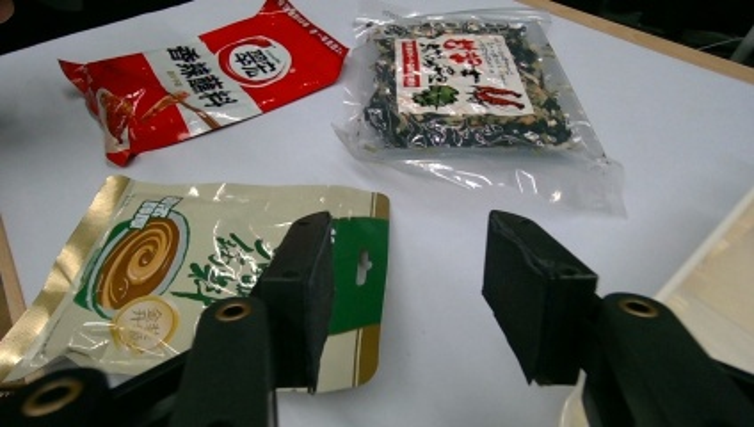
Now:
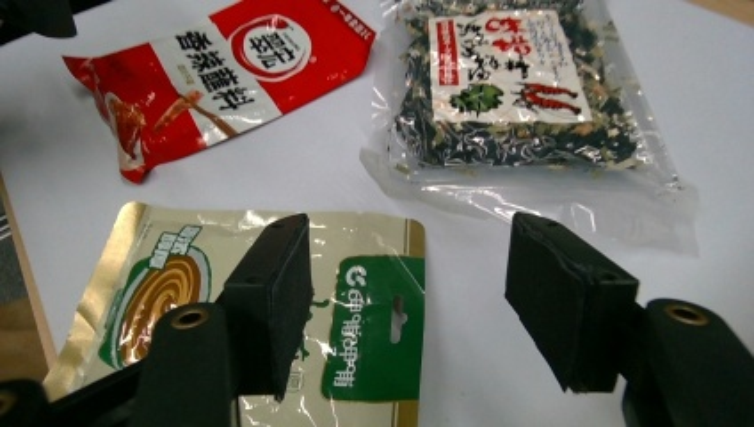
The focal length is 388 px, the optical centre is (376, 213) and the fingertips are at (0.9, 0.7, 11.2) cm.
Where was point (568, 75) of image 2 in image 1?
[513, 81]
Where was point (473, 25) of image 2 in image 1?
[433, 44]
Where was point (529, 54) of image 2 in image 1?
[480, 65]
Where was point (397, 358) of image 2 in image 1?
[362, 296]
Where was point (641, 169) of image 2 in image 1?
[575, 150]
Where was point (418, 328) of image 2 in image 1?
[382, 272]
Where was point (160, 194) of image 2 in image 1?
[144, 172]
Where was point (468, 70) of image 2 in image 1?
[428, 75]
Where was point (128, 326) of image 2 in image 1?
[105, 276]
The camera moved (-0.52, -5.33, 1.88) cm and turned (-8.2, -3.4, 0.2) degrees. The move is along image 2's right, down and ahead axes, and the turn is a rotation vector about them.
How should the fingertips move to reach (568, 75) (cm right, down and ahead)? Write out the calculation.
In image 1: (513, 81)
Lens distortion: small
Without the rotation = (513, 81) rotated by (8.2, 3.4, -0.2) degrees = (549, 11)
Parallax in y = 11 - 75 = -64 px
Pixels from centre = 11 - 213 = -202 px
Depth = (focal length * move down - pixels from centre * move ahead) / parallax = (388 * (-5.33) - (-202) * 1.88) / (-64) = (-2068.04 - (-379.76)) / (-64) = -1688.28 / (-64) = 26.4 cm
Right of the camera ≈ 13.2 cm
Down from the camera ≈ -9.5 cm
Offset = (right, down, depth) - fingertips = (13.2, -9.5, 26.4) - (0.9, 0.7, 11.2) = (12.3, -10.2, 15.2) cm
Would the fingertips close on that exact spot? no
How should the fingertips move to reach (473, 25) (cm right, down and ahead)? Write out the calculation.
In image 1: (433, 44)
Lens distortion: small
Without the rotation = (433, 44) rotated by (8.2, 3.4, -0.2) degrees = (462, -30)
Parallax in y = -30 - 25 = -55 px
Pixels from centre = -30 - 213 = -243 px
Depth = (focal length * move down - pixels from centre * move ahead) / parallax = (388 * (-5.33) - (-243) * 1.88) / (-55) = (-2068.04 - (-456.84)) / (-55) = -1611.2 / (-55) = 29.3 cm
Right of the camera = (x - centre x) * depth / focal length = (473 - 376) * 29.3 / 388 = 7.3 cm
Down from the camera = (y - centre y) * depth / focal length = (25 - 213) * 29.3 / 388 = -14.2 cm
Offset = (right, down, depth) - fingertips = (7.3, -14.2, 29.3) - (0.9, 0.7, 11.2) = (6.4, -14.9, 18.1) cm
Would the fingertips close on that exact spot? no
